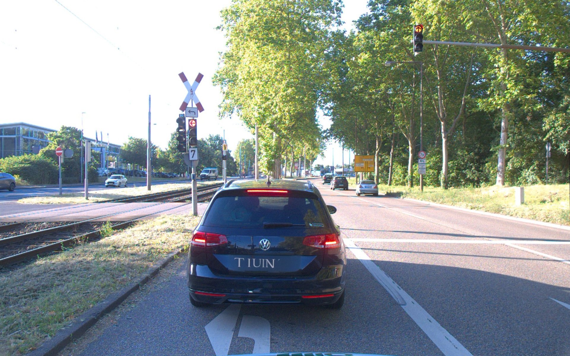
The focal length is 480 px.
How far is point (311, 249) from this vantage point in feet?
15.5

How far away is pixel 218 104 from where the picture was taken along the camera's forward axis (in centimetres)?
6258

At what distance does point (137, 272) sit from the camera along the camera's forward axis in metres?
6.91

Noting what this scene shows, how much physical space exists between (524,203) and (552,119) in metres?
9.74

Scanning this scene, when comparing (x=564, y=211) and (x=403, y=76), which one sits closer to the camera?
(x=564, y=211)

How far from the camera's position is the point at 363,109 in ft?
253

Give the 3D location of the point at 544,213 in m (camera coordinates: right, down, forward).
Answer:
(9.55, 1.37, 17.95)

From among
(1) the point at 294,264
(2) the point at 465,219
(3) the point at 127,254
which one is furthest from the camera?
(2) the point at 465,219

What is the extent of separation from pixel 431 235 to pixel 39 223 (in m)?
11.9

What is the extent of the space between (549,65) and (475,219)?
73.2 feet

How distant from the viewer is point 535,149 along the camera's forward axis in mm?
40757

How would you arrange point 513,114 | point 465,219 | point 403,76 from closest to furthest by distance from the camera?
point 465,219 → point 513,114 → point 403,76

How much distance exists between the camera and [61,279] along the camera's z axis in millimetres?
6303

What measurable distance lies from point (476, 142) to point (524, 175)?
9.98m

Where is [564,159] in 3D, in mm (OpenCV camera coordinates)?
(20313, -1117, 35460)

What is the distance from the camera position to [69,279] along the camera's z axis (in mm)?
6367

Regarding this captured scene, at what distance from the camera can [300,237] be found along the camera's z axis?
4.83 meters

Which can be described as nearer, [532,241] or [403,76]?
[532,241]

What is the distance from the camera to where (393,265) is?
27.6ft

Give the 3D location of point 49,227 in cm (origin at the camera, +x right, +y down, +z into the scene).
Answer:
(-735, 151, 1468)

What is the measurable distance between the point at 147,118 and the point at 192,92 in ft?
93.9

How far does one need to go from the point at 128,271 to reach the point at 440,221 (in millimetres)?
12479

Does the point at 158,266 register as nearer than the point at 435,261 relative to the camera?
Yes
